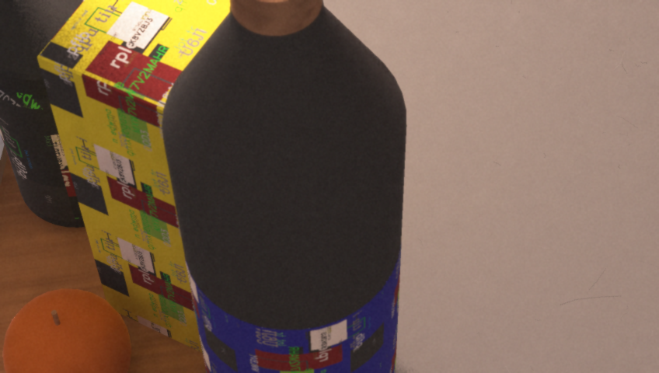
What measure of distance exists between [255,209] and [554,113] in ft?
1.16

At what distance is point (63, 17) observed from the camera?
2.255 feet

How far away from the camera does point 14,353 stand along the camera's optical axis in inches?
26.68

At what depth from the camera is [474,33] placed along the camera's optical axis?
846 mm

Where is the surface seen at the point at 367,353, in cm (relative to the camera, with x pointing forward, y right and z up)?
(60.1, 1.6, -6.9)

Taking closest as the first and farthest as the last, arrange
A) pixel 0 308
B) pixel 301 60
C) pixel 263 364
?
pixel 301 60 → pixel 263 364 → pixel 0 308

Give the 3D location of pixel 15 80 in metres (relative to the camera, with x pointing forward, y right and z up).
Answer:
(0.671, -0.145, 0.049)

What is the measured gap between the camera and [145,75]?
0.57 m

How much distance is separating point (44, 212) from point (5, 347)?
0.10m

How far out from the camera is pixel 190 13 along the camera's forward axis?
0.59 metres

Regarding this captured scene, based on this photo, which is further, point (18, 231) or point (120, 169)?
point (18, 231)

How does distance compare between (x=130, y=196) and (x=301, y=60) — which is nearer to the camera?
(x=301, y=60)

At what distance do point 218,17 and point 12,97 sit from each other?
144 millimetres

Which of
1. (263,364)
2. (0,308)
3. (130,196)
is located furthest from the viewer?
(0,308)

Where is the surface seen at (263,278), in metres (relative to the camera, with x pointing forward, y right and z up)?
(0.530, -0.024, -0.034)

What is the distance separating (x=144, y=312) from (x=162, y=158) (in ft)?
0.51

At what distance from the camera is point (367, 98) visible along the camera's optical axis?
0.49 m

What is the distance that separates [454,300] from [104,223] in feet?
0.62

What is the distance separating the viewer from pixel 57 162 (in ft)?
2.35

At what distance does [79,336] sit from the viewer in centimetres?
67.4

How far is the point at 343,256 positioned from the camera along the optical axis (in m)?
0.53

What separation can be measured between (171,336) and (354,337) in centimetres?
17.7
